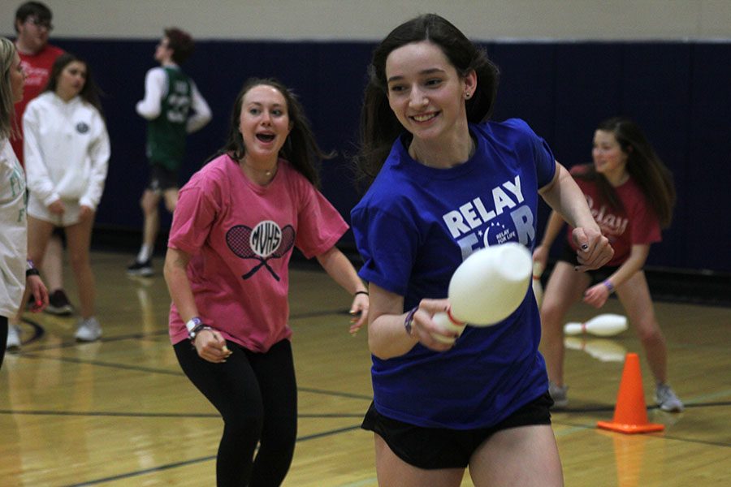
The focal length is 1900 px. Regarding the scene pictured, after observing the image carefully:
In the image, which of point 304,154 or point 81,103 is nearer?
point 304,154

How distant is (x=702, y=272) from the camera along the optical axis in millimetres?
16867

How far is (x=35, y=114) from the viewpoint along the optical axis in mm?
13517

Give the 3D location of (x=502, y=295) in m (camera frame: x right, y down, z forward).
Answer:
(0.29, 0.11, 3.96)

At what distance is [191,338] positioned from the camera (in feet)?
22.1

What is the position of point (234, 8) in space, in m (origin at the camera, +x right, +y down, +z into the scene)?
(-1.47, -2.64, 21.34)

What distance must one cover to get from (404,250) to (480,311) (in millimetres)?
744

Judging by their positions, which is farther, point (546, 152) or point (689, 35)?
point (689, 35)

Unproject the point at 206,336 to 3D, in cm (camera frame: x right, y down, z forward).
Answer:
(-55, 32, 658)

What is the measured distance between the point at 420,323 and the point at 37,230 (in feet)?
31.8

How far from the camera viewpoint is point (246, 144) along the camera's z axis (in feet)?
24.0

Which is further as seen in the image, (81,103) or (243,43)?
(243,43)

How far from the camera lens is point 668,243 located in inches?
666

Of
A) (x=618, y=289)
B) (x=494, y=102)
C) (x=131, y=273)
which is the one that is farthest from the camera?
(x=131, y=273)

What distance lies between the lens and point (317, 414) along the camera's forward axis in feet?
34.4

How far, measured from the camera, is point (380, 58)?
4.91 metres

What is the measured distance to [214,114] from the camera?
21.4 m

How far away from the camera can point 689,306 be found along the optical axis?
16515 millimetres

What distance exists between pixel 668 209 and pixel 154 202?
9.58 meters

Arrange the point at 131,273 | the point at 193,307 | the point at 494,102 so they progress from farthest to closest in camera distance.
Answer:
the point at 131,273, the point at 193,307, the point at 494,102

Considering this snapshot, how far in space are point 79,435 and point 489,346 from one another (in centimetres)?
516

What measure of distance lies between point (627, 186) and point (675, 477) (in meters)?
2.58

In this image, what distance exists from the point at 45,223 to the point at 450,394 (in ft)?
29.6
